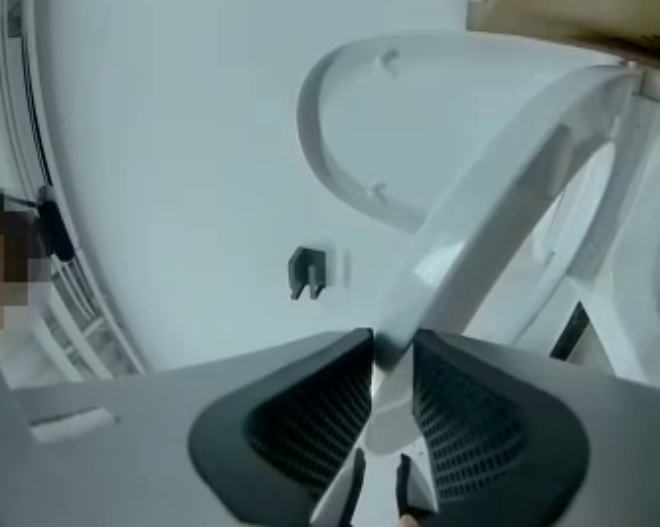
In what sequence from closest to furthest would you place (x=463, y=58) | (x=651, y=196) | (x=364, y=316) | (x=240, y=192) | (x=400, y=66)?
(x=651, y=196) < (x=463, y=58) < (x=400, y=66) < (x=240, y=192) < (x=364, y=316)

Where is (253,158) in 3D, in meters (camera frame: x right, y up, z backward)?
(-0.244, 0.312, -0.897)

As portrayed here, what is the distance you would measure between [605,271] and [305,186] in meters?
0.785

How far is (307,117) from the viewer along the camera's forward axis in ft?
1.762

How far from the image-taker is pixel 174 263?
1.339m

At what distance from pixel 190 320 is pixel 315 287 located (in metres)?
0.850

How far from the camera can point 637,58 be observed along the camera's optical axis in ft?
0.627

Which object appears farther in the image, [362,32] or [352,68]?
[362,32]

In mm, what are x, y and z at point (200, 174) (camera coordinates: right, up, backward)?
(-457, 287, -1005)

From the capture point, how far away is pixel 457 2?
0.459 metres

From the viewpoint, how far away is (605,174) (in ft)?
0.963

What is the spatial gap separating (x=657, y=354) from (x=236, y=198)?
3.649 ft

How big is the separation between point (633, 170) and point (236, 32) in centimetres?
95.7

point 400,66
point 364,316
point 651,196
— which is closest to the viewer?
point 651,196

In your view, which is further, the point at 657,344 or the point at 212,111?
the point at 212,111

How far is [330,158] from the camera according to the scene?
1.927ft

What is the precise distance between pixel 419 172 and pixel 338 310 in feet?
2.497

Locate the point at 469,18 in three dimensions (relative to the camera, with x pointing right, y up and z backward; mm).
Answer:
(285, 529, -457)

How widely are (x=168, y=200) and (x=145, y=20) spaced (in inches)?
25.44

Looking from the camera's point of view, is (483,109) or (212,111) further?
(212,111)

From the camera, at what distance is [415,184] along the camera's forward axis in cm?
52.8

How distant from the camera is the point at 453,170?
18.72 inches

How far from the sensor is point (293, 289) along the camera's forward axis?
1.062 meters
